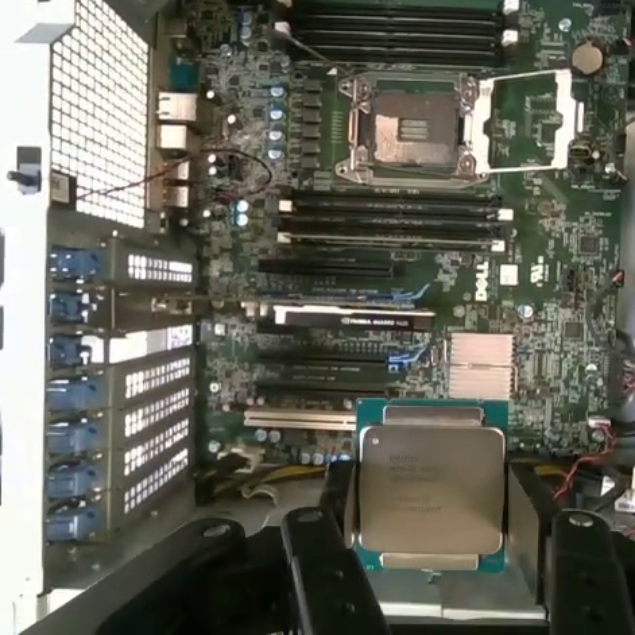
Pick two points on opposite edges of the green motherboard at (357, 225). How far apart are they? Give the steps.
Physical size ≈ 28.7 cm
Opposite edges: (198, 227), (619, 223)
Size in pixels = √((619 − 198)² + (227 − 223)²) = 421 px
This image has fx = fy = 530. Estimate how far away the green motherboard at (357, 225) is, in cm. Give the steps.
Depth = focal length × physical size / size in pixels = 530 × 28.7 / 421 = 36.1 cm
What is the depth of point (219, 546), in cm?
9.8
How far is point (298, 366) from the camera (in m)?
0.366
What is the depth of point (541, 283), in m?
0.365
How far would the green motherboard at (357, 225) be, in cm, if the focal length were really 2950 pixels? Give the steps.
Depth = focal length × physical size / size in pixels = 2950 × 28.7 / 421 = 201.1 cm
